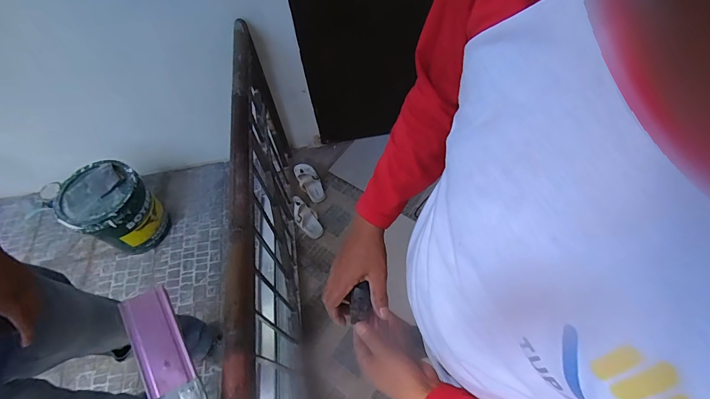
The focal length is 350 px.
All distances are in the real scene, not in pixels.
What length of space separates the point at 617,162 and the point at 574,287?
0.078 meters

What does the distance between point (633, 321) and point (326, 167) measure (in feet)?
5.618

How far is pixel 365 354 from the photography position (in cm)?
48.0

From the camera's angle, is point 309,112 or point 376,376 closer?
point 376,376

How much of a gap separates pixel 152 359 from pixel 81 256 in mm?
1431

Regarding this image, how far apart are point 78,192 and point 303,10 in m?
1.183

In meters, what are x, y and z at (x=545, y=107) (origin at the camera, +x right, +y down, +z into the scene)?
(0.114, -0.055, 0.209)

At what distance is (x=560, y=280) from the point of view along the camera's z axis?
21.6 cm

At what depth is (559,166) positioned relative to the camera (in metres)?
0.206

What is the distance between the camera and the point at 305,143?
74.57 inches

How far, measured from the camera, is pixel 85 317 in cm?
71.3

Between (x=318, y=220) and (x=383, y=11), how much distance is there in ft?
3.530

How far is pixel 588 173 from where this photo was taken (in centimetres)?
19.1

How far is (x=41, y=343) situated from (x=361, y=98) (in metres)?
1.632

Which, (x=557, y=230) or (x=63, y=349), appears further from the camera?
(x=63, y=349)

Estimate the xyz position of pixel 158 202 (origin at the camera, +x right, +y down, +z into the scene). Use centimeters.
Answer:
(-98.5, 1.6, 174.6)

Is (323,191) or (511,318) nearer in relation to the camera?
(511,318)

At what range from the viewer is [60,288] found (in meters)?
0.702

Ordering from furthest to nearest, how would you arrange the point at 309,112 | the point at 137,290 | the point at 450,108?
the point at 309,112
the point at 137,290
the point at 450,108

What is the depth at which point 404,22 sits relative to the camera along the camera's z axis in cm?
180.1

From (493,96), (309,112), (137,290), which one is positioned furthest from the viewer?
(309,112)

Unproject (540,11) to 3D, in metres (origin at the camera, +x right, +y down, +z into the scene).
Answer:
(0.112, -0.113, 0.210)

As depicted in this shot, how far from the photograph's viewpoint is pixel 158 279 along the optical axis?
1543mm
